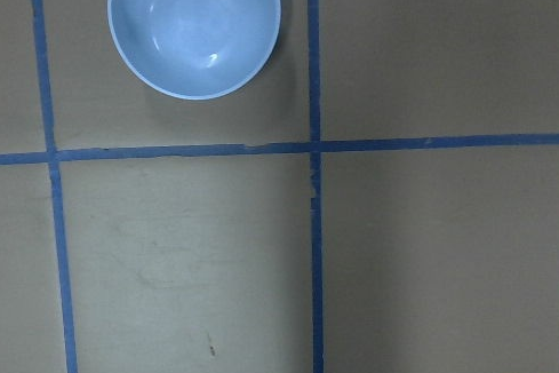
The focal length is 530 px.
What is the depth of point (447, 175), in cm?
48.7
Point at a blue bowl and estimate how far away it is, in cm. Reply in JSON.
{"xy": [193, 5], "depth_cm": 45.4}
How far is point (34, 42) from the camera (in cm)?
47.2
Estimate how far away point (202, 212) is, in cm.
49.6
